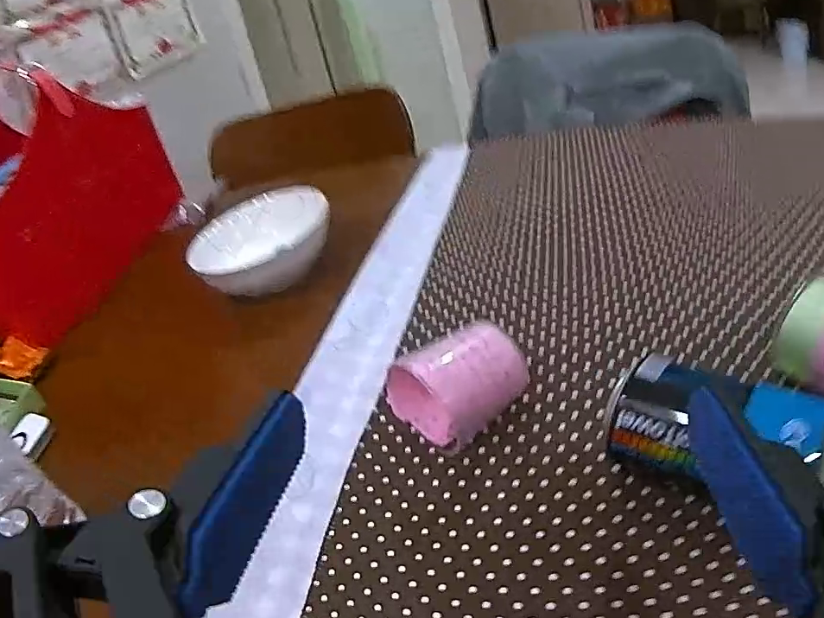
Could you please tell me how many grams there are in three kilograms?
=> 3,000 grams
Would the pink ribbed cup near (x=458, y=393) make it through a 1.9 inches-wide passage?
=> no
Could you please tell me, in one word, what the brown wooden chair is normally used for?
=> Sitting
What's the distance to the pink ribbed cup near (x=458, y=393) from the camera position, in inches? No need to be exact. Write numbers in words.
=> twelve inches
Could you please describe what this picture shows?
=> A gripper reaches over a table partly covered by a dotted brown cloth, with a pink cup and a dark can lying on their sides, a white bowl to the left, and chairs behind.
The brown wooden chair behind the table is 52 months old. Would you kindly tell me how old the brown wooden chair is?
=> The brown wooden chair is 52 months old.
